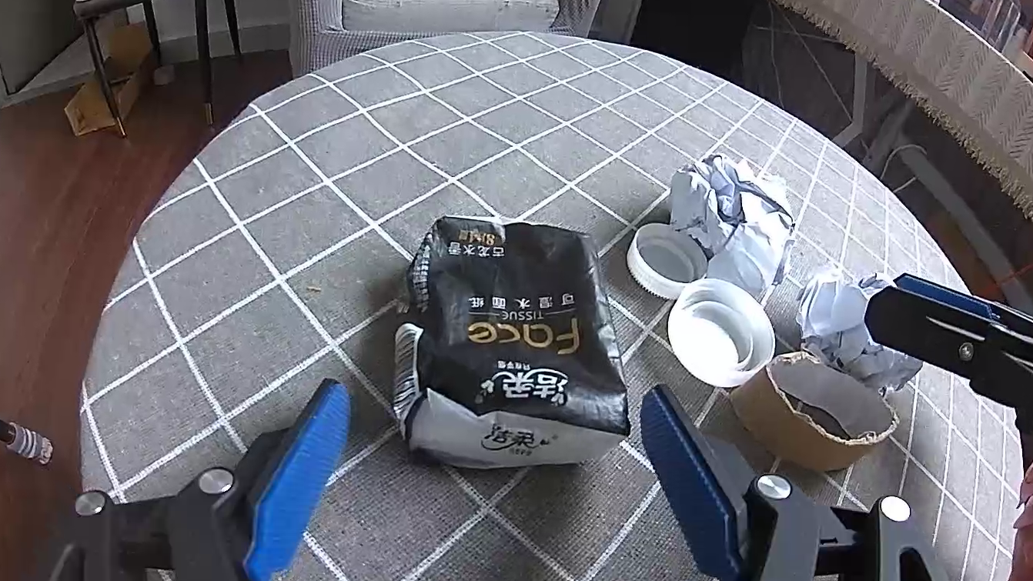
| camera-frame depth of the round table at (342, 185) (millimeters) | 181 |
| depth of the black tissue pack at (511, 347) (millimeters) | 119 |
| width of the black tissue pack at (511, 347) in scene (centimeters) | 5.9 |
